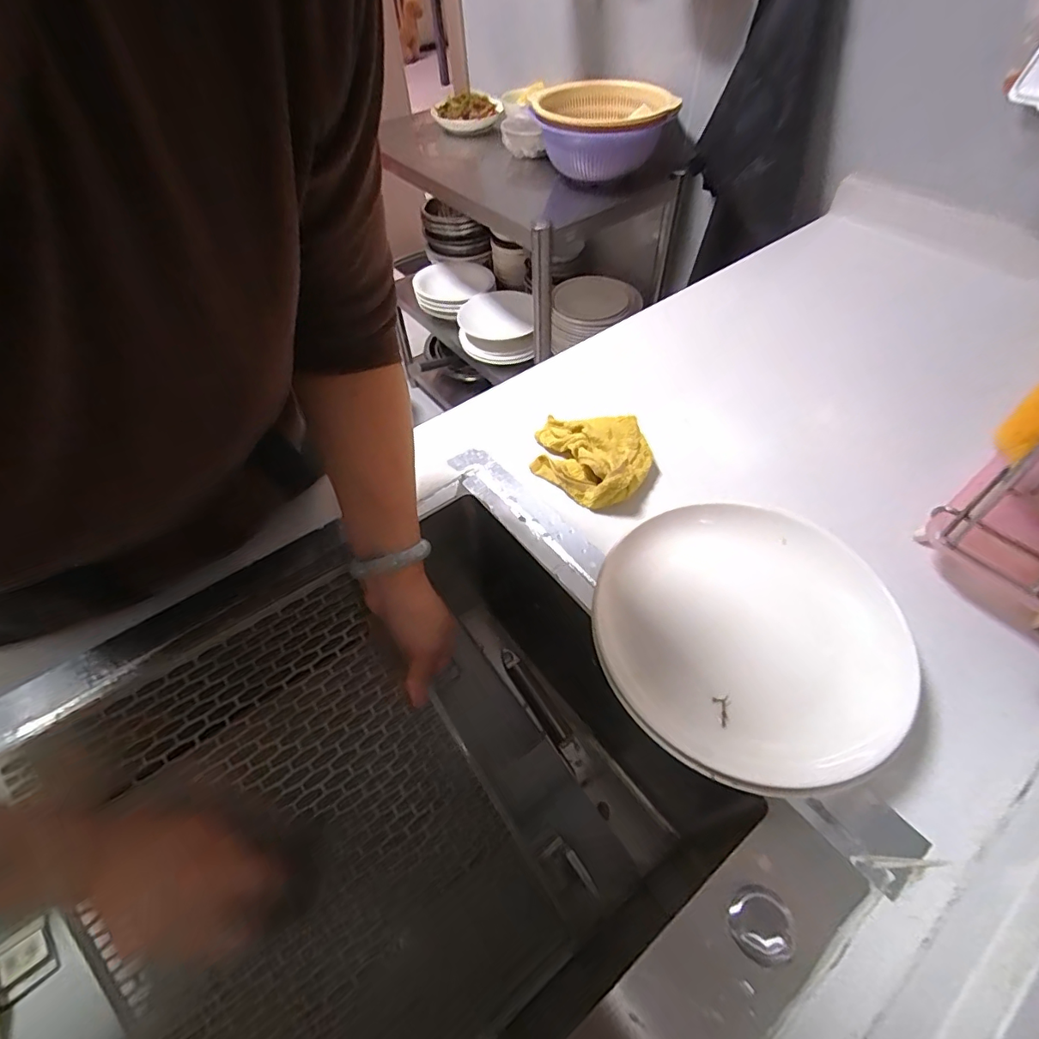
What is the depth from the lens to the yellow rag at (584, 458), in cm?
52.0
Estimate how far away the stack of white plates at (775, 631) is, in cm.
39.2
